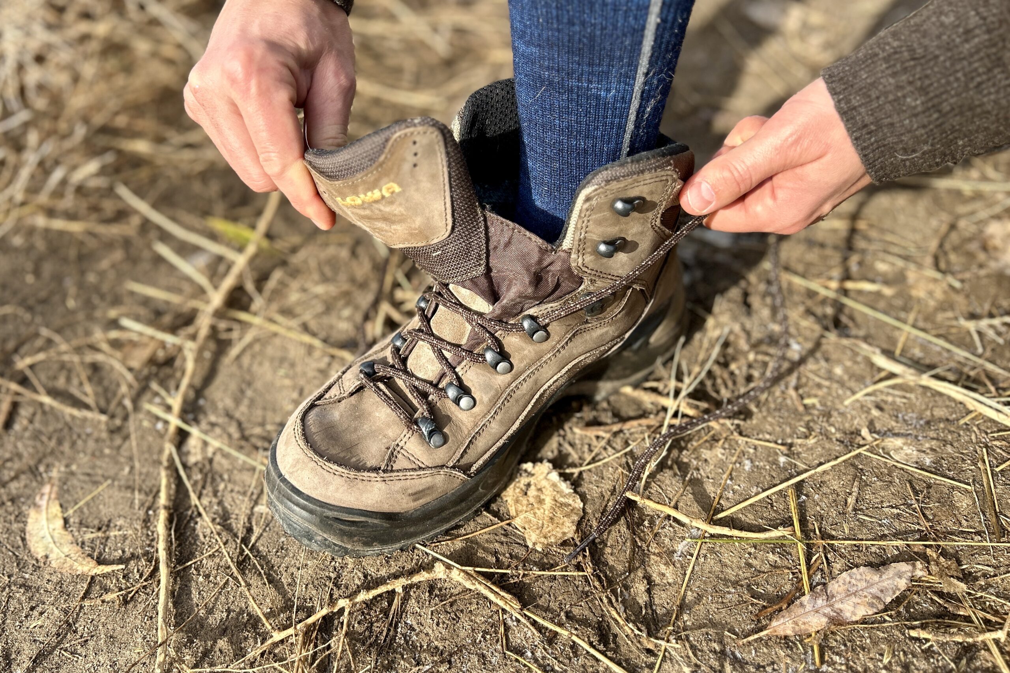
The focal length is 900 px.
1. Before I go further, how long is the hiking boot at 476,323?
roughly 30.0 centimetres
2. Camera-to-hiking boot at 476,323 range?
roughly 50.7 centimetres
3. Estimate how far the rubber outsole at 462,498 lies from the hiking boot at 476,323 in the physical scene.
roughly 10.1 centimetres
4. What's the range from the camera to the rubber outsole?
roughly 51.7 centimetres
